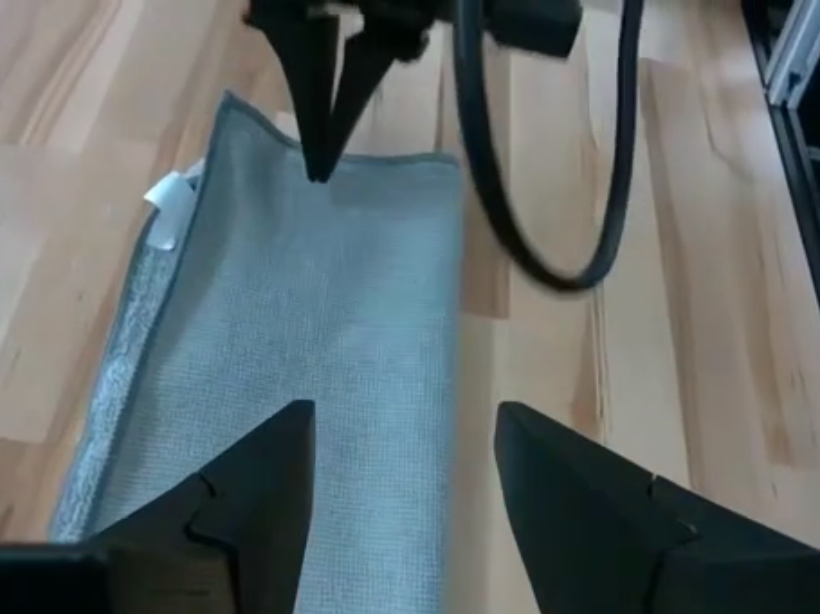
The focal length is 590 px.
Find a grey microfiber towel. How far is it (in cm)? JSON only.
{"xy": [300, 305], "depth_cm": 27.0}
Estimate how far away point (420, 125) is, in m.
0.331
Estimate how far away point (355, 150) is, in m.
0.315
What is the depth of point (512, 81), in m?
0.359
